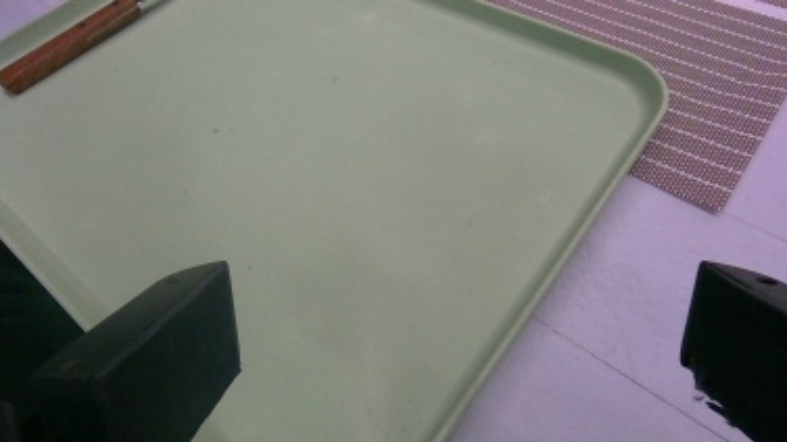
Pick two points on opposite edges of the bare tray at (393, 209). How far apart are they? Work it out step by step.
Actual span ≈ 25.7 cm
Edge pixels: (13, 250), (570, 250)
Span in the image = 570 − 13 = 557 px
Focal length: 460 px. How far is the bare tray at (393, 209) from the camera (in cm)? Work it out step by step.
Distance from the camera = focal length × actual span / span in the image = 460 × 25.7 / 557 = 21.2 cm
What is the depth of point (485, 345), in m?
0.18
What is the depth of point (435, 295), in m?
0.19
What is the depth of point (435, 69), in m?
0.26
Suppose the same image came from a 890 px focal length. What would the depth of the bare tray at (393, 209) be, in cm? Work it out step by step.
Distance from the camera = focal length × actual span / span in the image = 890 × 25.7 / 557 = 41.1 cm
